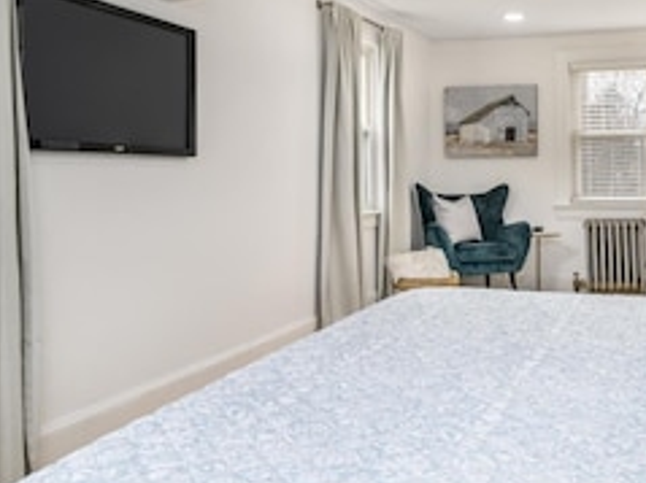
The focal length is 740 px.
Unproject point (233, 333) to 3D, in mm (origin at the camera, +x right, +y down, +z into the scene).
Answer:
(-417, 458, 4005)

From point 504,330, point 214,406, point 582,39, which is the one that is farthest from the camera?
point 582,39

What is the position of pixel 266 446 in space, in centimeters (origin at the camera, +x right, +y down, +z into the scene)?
(-7, 30, 114)

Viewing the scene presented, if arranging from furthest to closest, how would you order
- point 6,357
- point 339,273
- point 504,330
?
point 339,273, point 6,357, point 504,330

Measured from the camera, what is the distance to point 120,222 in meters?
3.27

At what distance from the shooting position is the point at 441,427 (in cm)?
115

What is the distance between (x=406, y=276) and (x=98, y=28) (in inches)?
119

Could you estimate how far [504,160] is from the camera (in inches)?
245

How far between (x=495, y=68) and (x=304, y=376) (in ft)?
17.2

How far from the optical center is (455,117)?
6.34 m

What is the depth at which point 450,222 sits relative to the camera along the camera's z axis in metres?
5.87

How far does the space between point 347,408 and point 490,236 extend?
4.82 metres

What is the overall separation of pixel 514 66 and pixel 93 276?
4240mm

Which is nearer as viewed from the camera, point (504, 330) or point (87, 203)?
point (504, 330)

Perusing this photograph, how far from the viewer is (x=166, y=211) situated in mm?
3518

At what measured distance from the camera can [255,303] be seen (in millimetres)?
4173

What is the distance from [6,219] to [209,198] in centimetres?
131

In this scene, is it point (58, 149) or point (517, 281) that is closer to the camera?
point (58, 149)

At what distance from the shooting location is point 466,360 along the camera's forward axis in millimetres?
1553

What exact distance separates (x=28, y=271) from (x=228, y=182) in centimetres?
138

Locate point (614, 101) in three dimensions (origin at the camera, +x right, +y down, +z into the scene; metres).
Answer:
(2.49, -1.20, 5.84)

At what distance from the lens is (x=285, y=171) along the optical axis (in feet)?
14.4
